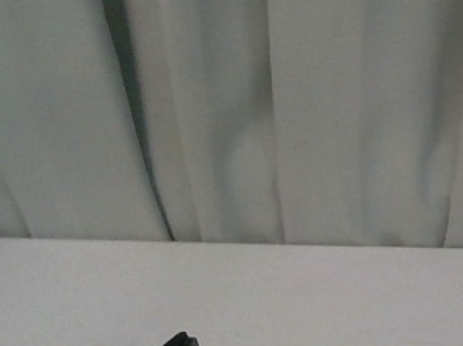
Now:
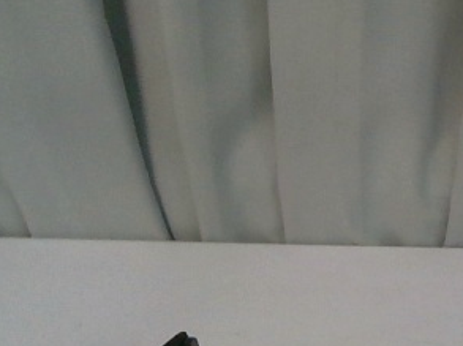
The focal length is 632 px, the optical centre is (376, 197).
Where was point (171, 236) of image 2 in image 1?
[171, 236]
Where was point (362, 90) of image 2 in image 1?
[362, 91]
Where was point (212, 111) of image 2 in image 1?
[212, 112]
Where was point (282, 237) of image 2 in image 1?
[281, 238]
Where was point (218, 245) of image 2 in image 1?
[219, 246]
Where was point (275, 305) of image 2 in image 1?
[275, 306]
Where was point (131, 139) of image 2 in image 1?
[132, 140]
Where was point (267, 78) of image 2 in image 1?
[267, 79]
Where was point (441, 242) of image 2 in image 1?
[441, 243]
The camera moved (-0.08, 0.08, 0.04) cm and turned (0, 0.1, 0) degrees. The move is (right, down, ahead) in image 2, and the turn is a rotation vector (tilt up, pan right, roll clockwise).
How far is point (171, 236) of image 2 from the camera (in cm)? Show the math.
Same point in image 1: (171, 236)
Lens distortion: small
Corrected for the turn = (171, 236) rotated by (0, -0.1, 0) degrees = (170, 236)
Shift in x = 170 - 171 = -1 px, too small to triangulate
Depth by eye ≈ 58.5 cm
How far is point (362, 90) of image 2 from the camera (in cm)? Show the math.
Same point in image 1: (362, 91)
Lens distortion: small
Corrected for the turn = (362, 91) rotated by (0, -0.1, 0) degrees = (361, 91)
Shift in x = 361 - 362 = -1 px, too small to triangulate
Depth by eye ≈ 46.1 cm
